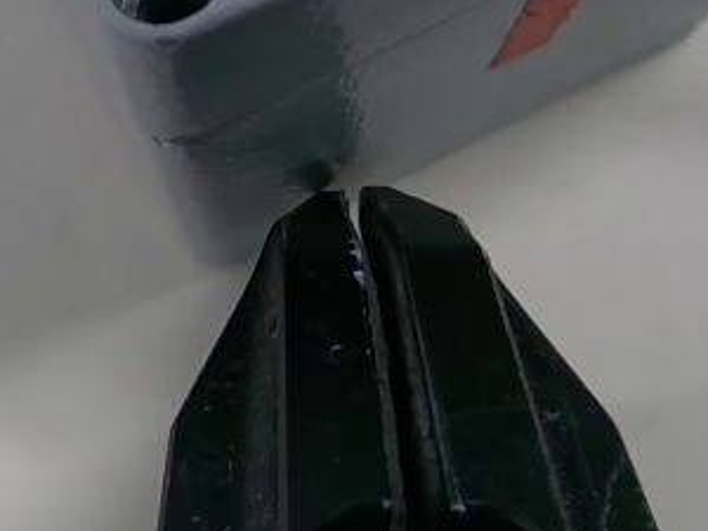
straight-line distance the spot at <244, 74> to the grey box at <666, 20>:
6 cm
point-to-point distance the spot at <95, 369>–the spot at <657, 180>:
7 cm
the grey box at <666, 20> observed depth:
10 cm
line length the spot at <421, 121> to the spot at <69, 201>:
5 cm
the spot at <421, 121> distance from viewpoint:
9 cm
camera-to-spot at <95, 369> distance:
11 cm
